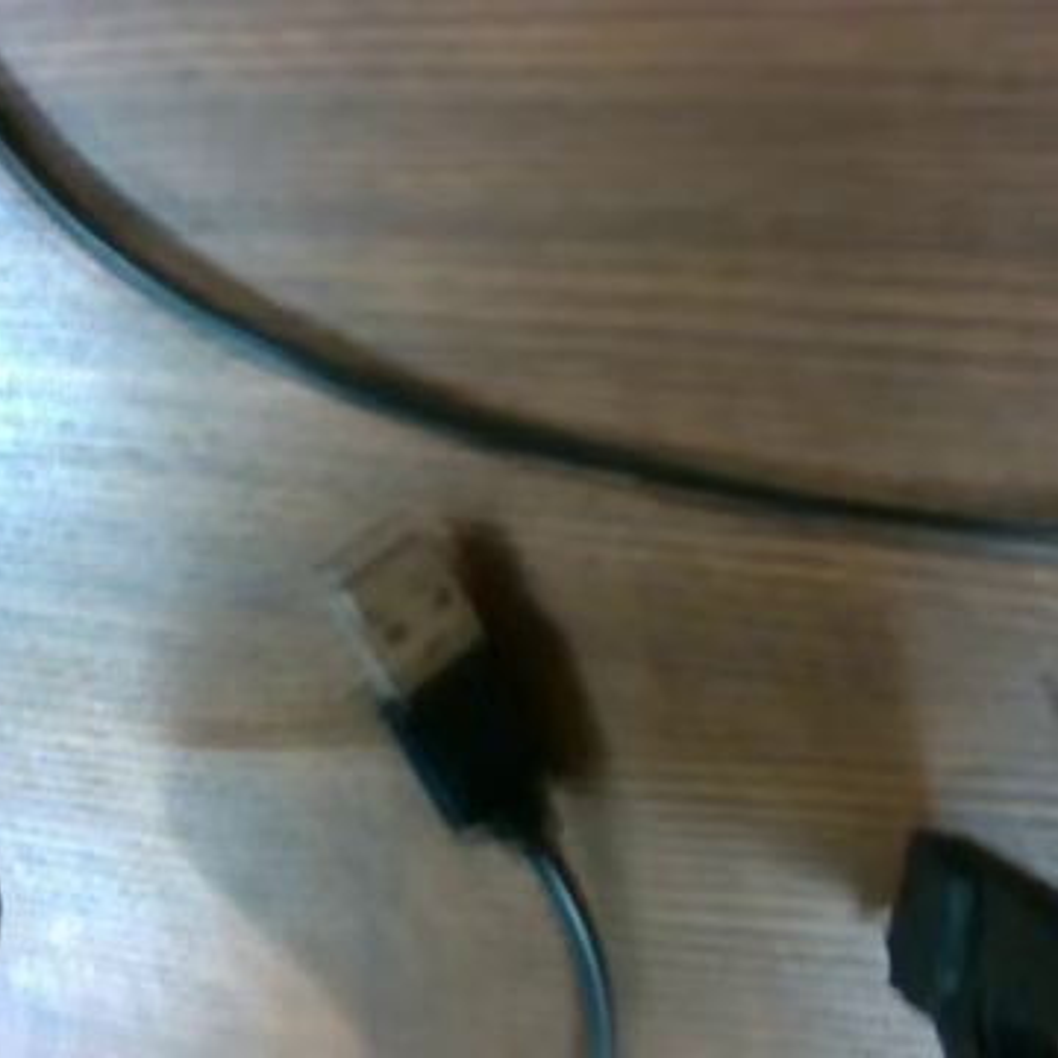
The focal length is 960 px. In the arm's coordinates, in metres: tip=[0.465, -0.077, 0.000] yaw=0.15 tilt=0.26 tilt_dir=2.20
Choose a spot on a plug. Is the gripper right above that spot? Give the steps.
Plug: pixel (401, 601)
Going straight down, the gripper lands at: (467, 839)
Gap right in the picture: about -0.007 m
Gap up in the picture: about 0.025 m
Picture right, in the arm's axes = (cos(yaw), sin(yaw)) = (cos(0.15), sin(0.15)) = (0.989, 0.149)
Picture up, in the arm's axes = (-sin(yaw), cos(yaw)) = (-0.149, 0.989)
Move = gap right * picture right + gap up * picture up = -0.007 * (0.989, 0.149) + 0.025 * (-0.149, 0.989) = (-0.011, 0.024) m
Goal = tip + move = (0.465, -0.077) + (-0.011, 0.024) = (0.454, -0.053) m
Distance to move = sqrt((-0.011)^2 + 0.024^2) = 0.026 m
Lined up (within 0.02 m)? 0.026 >= 0.02, so no
